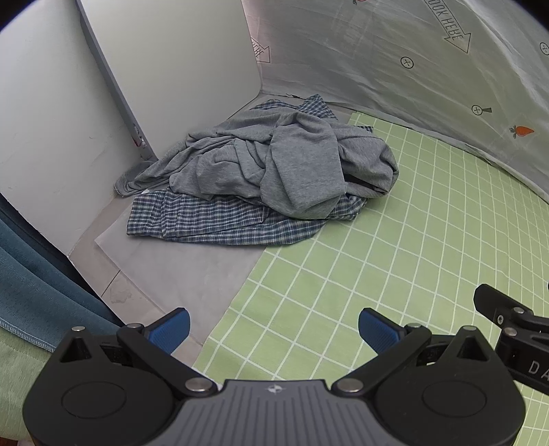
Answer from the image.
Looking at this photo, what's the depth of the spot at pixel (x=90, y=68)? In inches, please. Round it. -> around 11 in
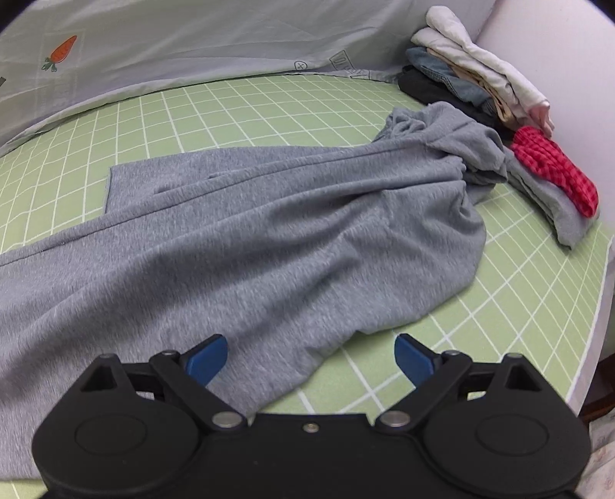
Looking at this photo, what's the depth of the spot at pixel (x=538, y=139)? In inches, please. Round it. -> around 13 in
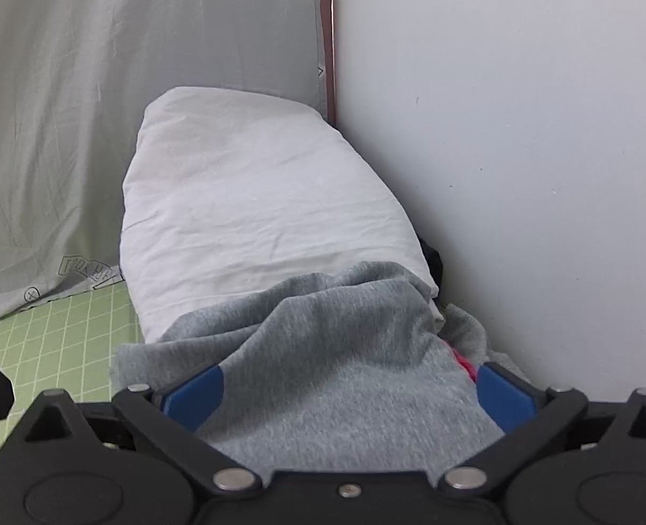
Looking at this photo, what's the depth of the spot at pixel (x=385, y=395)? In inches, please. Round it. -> around 8 in
